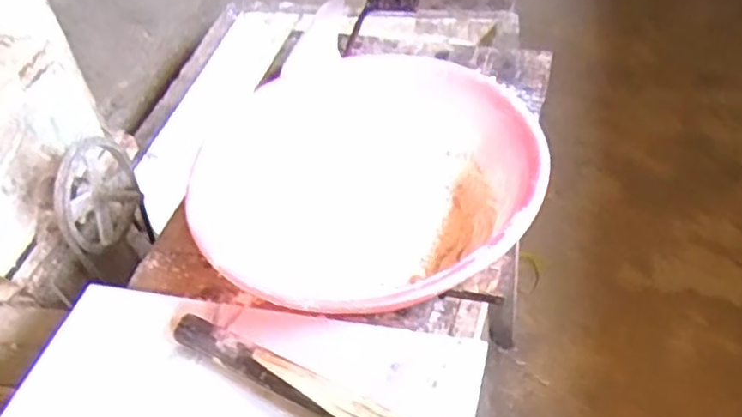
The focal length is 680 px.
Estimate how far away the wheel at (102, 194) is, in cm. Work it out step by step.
Endpoints: (97, 136), (97, 251)
Physical span ~ 19.9 cm
Span in pixels = 251 - 136 = 115 px
Depth = focal length * physical span / span in pixels = 680 * 19.9 / 115 = 117.7 cm
